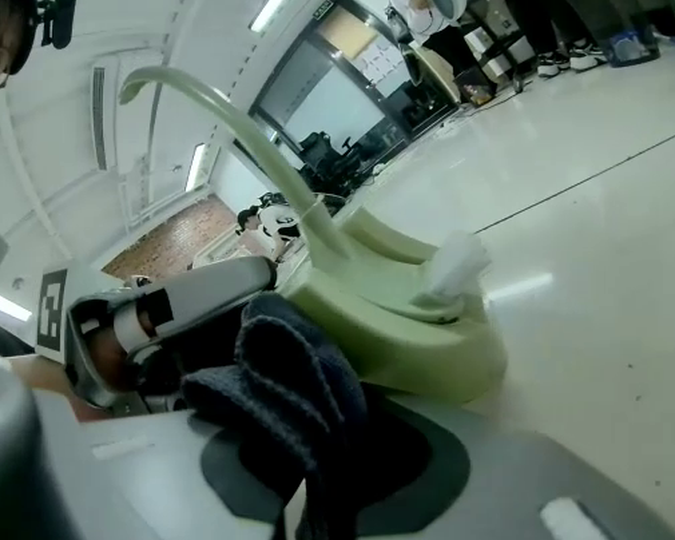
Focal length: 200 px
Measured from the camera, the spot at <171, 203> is 12 feet away.
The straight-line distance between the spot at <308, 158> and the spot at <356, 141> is 3 feet.
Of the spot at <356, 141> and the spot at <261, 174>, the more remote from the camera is the spot at <261, 174>.
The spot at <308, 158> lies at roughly 9 feet from the camera.
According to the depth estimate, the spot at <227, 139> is 12 feet from the camera.
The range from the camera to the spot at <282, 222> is 6 feet.
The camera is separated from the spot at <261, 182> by 13 feet.
